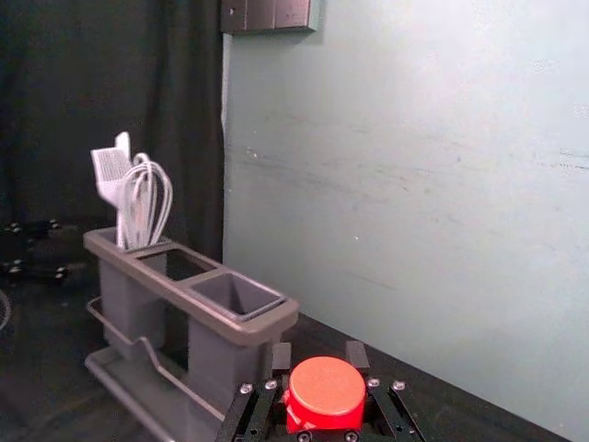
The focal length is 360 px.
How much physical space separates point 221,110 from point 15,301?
0.648 meters

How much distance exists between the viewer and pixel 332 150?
819mm

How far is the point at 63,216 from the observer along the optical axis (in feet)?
2.783

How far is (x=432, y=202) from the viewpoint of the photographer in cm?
71.3

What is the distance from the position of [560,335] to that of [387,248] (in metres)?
0.338

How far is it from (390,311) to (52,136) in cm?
83.4

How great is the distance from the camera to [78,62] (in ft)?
2.492

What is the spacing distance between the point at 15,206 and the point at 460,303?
95.4cm

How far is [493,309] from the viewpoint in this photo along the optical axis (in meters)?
0.684

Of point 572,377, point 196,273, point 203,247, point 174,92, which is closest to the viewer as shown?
point 196,273

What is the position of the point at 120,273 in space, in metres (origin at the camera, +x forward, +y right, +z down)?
(0.341, -0.164, 0.049)

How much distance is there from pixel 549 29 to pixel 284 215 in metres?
0.632

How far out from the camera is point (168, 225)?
1023 mm

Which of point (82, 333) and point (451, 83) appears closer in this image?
point (82, 333)

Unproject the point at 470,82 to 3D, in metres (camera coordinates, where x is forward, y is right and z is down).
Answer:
(0.633, 0.311, -0.246)

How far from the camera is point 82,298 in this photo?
0.533 metres

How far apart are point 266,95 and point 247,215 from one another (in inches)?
12.81

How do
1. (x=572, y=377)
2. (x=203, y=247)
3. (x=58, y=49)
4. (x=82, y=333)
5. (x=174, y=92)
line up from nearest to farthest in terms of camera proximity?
(x=82, y=333)
(x=572, y=377)
(x=58, y=49)
(x=174, y=92)
(x=203, y=247)

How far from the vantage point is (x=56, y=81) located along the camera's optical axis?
74.7 cm

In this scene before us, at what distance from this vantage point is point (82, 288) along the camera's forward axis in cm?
55.9

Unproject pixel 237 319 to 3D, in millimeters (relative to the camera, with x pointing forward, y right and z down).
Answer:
(241, -37, 65)

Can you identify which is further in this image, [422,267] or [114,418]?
[422,267]

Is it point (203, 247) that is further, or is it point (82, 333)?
point (203, 247)
